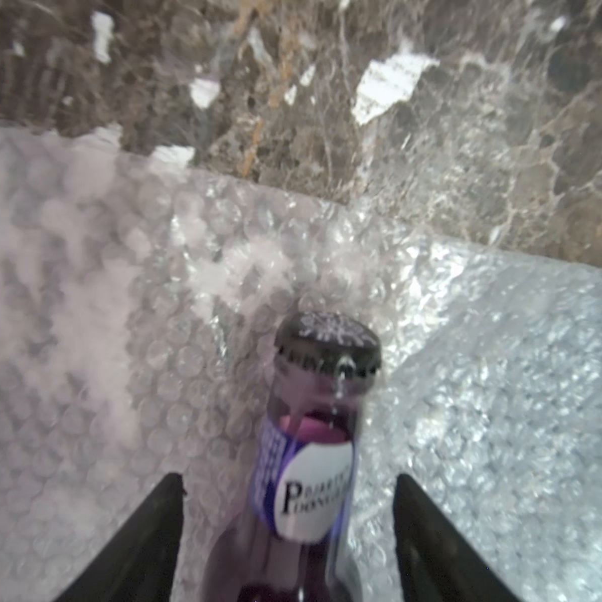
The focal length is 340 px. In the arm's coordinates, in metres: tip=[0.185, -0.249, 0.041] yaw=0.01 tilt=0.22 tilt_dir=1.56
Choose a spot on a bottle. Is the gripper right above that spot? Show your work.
Bottle: pixel (279, 555)
Where the gripper would land: (287, 491)
Gap right in the image ~ -0.002 m
Gap up in the image ~ -0.009 m
Image right, in the arm's axes = (cos(yaw), sin(yaw)) = (cos(0.01), sin(0.01)) = (1.000, 0.010)
Image up, in the arm's axes = (-sin(yaw), cos(yaw)) = (-0.010, 1.000)
Move = gap right * image right + gap up * image up = -0.002 * (1.000, 0.010) + (-0.009) * (-0.010, 1.000) = (-0.002, -0.009) m
Goal = tip + move = (0.185, -0.249) + (-0.002, -0.009) = (0.183, -0.258) m
Distance to move = sqrt((-0.002)**2 + (-0.009)**2) = 0.009 m
Lined up (within 0.02 m)? 0.009 < 0.02, so yes
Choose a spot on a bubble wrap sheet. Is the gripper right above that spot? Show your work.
Bubble wrap sheet: pixel (58, 289)
Where the gripper would land: (287, 491)
Gap right in the image ~ -0.075 m
Gap up in the image ~ 0.048 m
Image right, in the arm's axes = (cos(yaw), sin(yaw)) = (cos(0.01), sin(0.01)) = (1.000, 0.010)
Image up, in the arm's axes = (-sin(yaw), cos(yaw)) = (-0.010, 1.000)
Move = gap right * image right + gap up * image up = -0.075 * (1.000, 0.010) + 0.048 * (-0.010, 1.000) = (-0.075, 0.047) m
Goal = tip + move = (0.185, -0.249) + (-0.075, 0.047) = (0.110, -0.202) m
Distance to move = sqrt((-0.075)**2 + 0.047**2) = 0.089 m
Lined up (within 0.02 m)? 0.089 >= 0.02, so no
